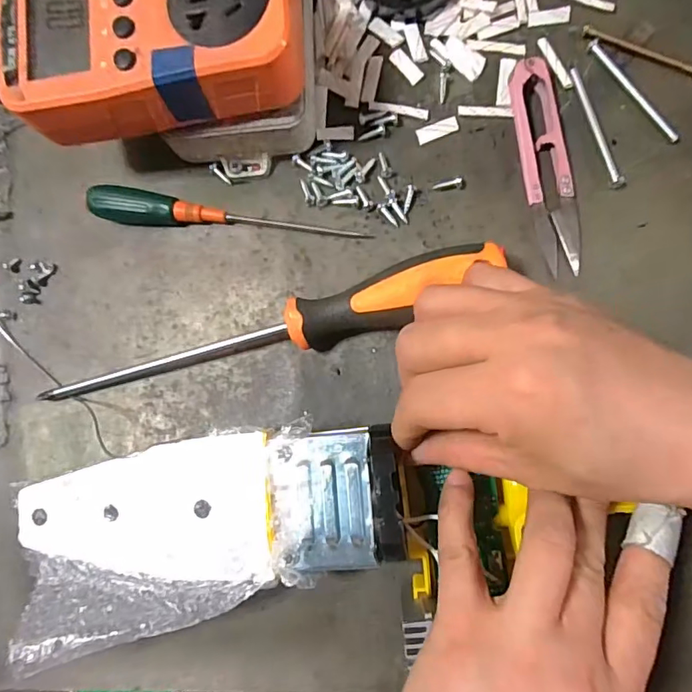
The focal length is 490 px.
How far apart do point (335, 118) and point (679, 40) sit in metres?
0.17

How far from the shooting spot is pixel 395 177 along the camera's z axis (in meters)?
0.26

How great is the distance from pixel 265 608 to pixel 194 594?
41 millimetres

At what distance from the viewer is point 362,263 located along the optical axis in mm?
255

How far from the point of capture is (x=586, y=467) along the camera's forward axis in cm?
14.9

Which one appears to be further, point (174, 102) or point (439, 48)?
point (439, 48)

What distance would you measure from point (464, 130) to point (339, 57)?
0.07 meters

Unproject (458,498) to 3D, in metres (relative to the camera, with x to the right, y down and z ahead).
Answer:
(0.046, 0.063, 0.198)

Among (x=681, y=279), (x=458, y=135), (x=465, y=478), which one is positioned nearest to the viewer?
(x=465, y=478)

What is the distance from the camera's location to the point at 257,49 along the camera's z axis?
0.676 feet

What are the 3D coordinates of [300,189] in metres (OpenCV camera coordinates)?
(-0.024, -0.080, 0.263)

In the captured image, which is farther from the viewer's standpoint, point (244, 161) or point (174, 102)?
point (244, 161)

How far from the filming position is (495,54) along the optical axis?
259mm

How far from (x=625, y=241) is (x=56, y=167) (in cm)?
29.9

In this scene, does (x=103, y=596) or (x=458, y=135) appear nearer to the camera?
(x=103, y=596)

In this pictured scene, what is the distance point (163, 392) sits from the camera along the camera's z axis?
0.26 m

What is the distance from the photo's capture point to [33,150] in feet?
0.94

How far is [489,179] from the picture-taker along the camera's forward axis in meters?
0.25

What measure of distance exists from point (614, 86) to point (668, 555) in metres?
0.22

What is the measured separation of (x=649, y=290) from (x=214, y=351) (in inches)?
8.51

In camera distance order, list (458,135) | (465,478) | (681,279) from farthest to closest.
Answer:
(458,135), (681,279), (465,478)

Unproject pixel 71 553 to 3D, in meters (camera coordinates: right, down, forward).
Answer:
(-0.130, 0.099, 0.226)

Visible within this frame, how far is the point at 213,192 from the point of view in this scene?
0.884 ft
